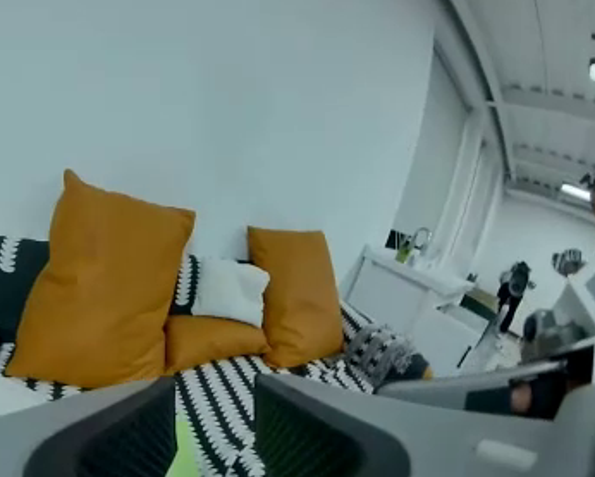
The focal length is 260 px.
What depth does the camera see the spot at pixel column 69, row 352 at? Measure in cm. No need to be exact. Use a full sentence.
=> The estimated depth of the spot at pixel column 69, row 352 from the camera is 38 centimetres.
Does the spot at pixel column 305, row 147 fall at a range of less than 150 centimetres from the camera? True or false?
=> true
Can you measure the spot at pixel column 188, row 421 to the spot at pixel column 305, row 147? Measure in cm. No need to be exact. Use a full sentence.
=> The real-world distance between the spot at pixel column 188, row 421 and the spot at pixel column 305, row 147 is approximately 103 centimetres.
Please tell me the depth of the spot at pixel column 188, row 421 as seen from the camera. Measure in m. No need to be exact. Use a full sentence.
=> Seen from the camera, the spot at pixel column 188, row 421 lies at a depth of 0.50 metres.
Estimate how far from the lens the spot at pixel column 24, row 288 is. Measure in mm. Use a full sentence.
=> The range from the camera to the spot at pixel column 24, row 288 is 418 millimetres.
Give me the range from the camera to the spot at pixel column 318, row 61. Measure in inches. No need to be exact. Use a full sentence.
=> The spot at pixel column 318, row 61 has a depth from the camera of 39 inches.
